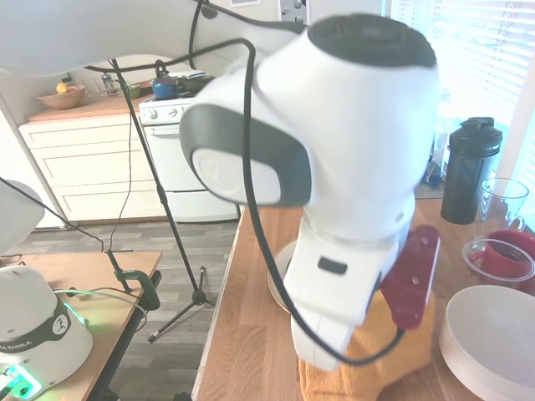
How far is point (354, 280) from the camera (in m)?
0.235
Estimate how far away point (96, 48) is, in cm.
28.9
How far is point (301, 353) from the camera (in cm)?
28.2
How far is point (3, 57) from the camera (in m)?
0.252
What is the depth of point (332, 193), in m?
0.214
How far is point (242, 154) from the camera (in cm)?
20.3
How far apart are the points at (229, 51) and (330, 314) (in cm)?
24.7
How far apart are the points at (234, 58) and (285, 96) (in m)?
0.145
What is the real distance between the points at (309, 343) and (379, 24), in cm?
23.2
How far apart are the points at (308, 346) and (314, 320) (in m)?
0.031
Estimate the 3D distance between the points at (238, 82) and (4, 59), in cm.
19.6
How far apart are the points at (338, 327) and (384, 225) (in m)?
0.084
